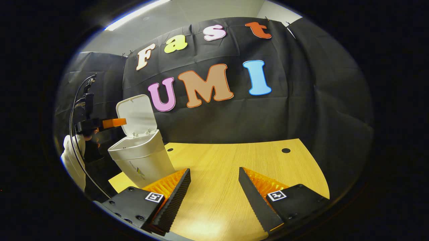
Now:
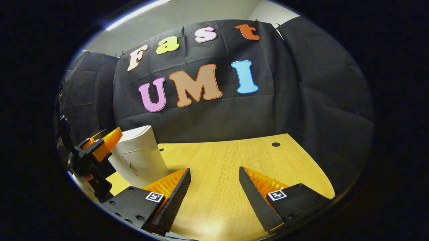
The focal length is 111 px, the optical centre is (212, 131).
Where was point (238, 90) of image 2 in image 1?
[250, 91]
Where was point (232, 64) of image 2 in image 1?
[244, 64]
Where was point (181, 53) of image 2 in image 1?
[190, 52]
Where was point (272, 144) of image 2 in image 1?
[282, 148]
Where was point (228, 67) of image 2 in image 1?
[239, 67]
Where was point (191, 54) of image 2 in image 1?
[200, 53]
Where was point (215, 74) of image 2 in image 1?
[226, 74]
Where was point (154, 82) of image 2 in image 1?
[163, 82]
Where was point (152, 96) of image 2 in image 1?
[162, 96]
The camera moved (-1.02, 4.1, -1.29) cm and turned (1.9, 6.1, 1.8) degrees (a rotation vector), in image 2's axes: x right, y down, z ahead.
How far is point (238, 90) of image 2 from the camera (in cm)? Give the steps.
In image 1: (250, 91)
Lens distortion: too large to triangulate
Estimated depth ≈ 68.8 cm
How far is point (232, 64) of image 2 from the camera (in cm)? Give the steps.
In image 1: (244, 64)
Lens distortion: too large to triangulate
Estimated depth ≈ 62.9 cm
